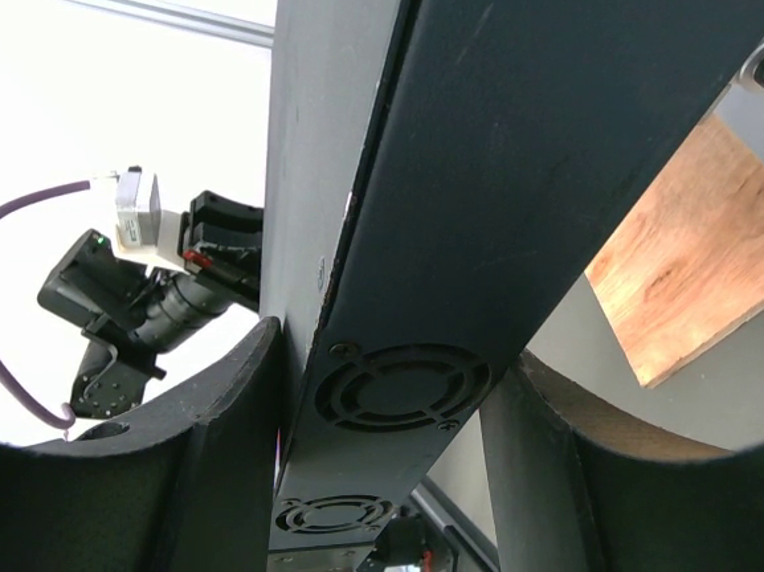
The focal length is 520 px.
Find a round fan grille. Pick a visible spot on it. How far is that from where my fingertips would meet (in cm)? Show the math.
Where the fingertips would meet: pixel (389, 329), depth ≈ 14.9 cm
Round fan grille: pixel (419, 385), depth ≈ 10.8 cm
Forward = object depth - fingertip depth = 10.8 - 14.9 = -4.1 cm
Right of the fingertips ≈ 0.7 cm
Down from the fingertips ≈ 0.6 cm
Total distance = √(forward² + right² + down²) = √((-4.1)² + 0.7² + 0.6²) = 4.2 cm
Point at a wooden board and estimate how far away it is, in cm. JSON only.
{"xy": [724, 233], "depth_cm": 34.9}
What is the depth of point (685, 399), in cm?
37.7
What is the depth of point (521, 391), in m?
0.10
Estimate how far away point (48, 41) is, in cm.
81.7
